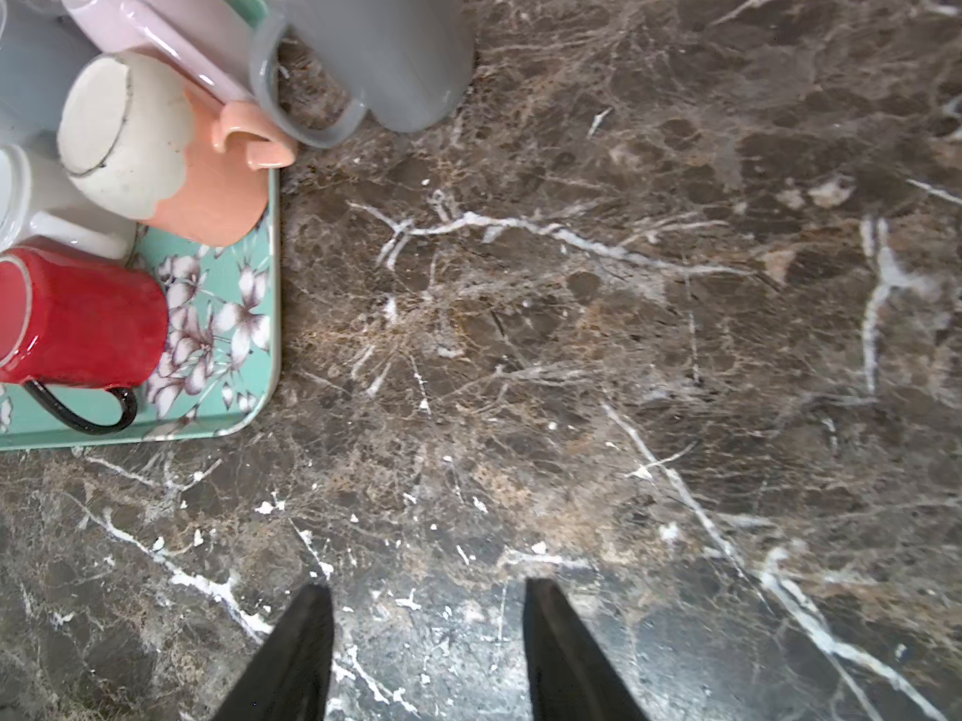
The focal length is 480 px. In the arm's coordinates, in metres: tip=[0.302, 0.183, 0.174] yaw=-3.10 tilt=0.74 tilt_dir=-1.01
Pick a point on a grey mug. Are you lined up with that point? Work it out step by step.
Grey mug: at (367, 19)
Going straight down, the gripper lands at: (557, 489)
Gap right in the picture ≈ -0.062 m
Gap up in the picture ≈ 0.203 m
Picture right, in the arm's axes = (cos(yaw), sin(yaw)) = (cos(-3.10), sin(-3.10)) = (-0.999, -0.042)
Picture up, in the arm's axes = (-sin(yaw), cos(yaw)) = (0.042, -0.999)
Move = gap right * picture right + gap up * picture up = -0.062 * (-0.999, -0.042) + 0.203 * (0.042, -0.999) = (0.070, -0.200) m
Target = tip + move = (0.302, 0.183) + (0.070, -0.200) = (0.372, -0.017) m
Distance to move = sqrt(0.070^2 + (-0.200)^2) = 0.212 m
Lined up (within 0.02 m)? 0.212 >= 0.02, so no
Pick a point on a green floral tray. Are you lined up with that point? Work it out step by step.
Green floral tray: at (221, 422)
Going straight down, the gripper lands at: (557, 489)
Gap right in the picture ≈ -0.222 m
Gap up in the picture ≈ 0.031 m
Picture right, in the arm's axes = (cos(yaw), sin(yaw)) = (cos(-3.10), sin(-3.10)) = (-0.999, -0.042)
Picture up, in the arm's axes = (-sin(yaw), cos(yaw)) = (0.042, -0.999)
Move = gap right * picture right + gap up * picture up = -0.222 * (-0.999, -0.042) + 0.031 * (0.042, -0.999) = (0.223, -0.022) m
Target = tip + move = (0.302, 0.183) + (0.223, -0.022) = (0.525, 0.161) m
Distance to move = sqrt(0.223^2 + (-0.022)^2) = 0.224 m
Lined up (within 0.02 m)? 0.224 >= 0.02, so no
